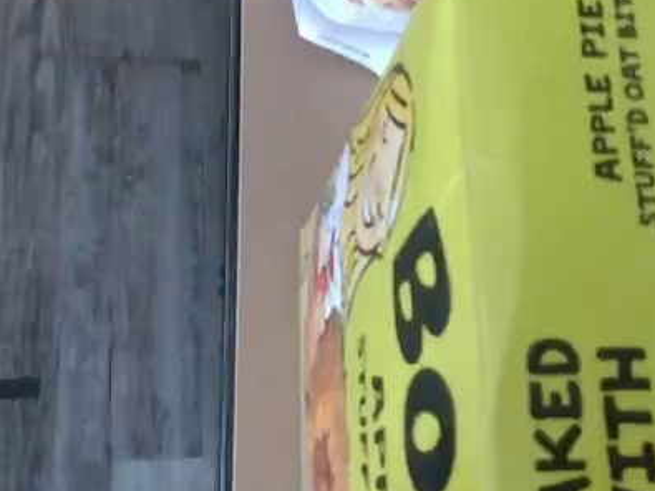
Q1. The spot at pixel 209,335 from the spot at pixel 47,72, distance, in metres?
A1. around 0.333 metres

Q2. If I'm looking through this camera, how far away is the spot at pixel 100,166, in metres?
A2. around 1.052 metres

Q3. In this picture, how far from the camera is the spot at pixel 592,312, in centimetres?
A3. around 12.9 centimetres

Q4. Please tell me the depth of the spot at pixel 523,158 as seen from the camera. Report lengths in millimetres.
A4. around 137 millimetres

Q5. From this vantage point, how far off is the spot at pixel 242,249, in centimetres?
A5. around 28.9 centimetres

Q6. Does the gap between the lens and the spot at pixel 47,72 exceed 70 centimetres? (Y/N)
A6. Y

